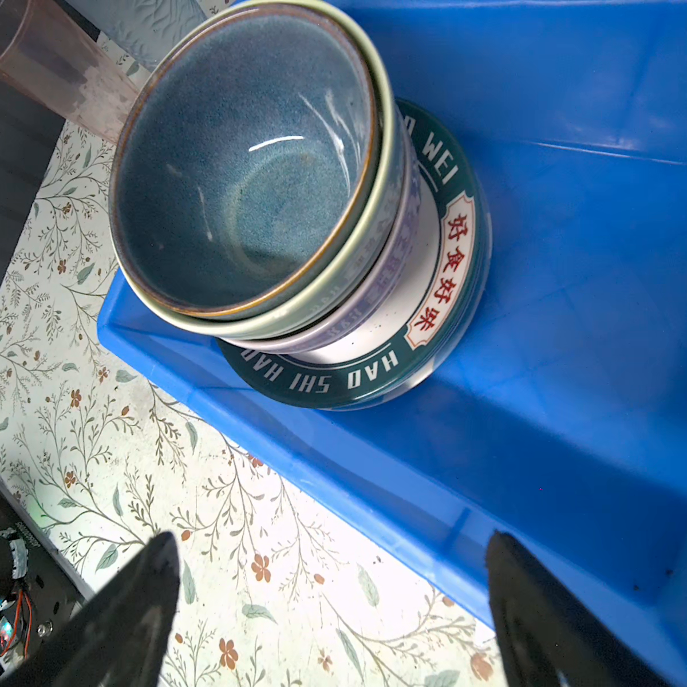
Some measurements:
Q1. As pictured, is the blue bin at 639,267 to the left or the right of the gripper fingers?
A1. Right

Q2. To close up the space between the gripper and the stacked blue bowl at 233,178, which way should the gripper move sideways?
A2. Left

